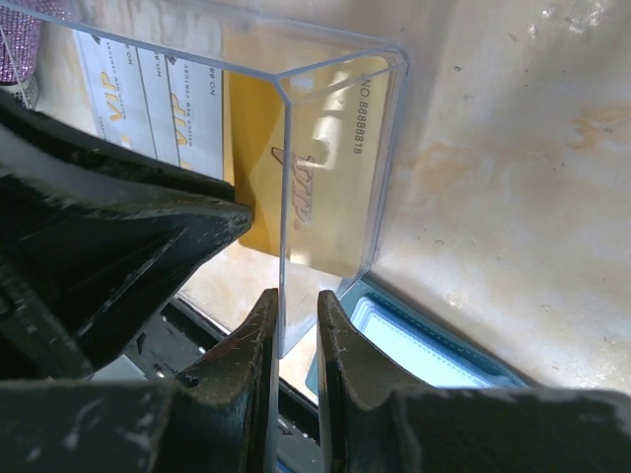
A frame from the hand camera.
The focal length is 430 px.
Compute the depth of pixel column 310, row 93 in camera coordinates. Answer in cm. 14.2
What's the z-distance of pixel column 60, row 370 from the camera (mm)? 116
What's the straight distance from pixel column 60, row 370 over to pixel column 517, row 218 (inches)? 5.6
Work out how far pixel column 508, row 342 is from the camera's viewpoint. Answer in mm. 160
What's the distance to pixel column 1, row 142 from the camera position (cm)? 7.9
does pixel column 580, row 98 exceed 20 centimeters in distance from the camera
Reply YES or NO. NO.
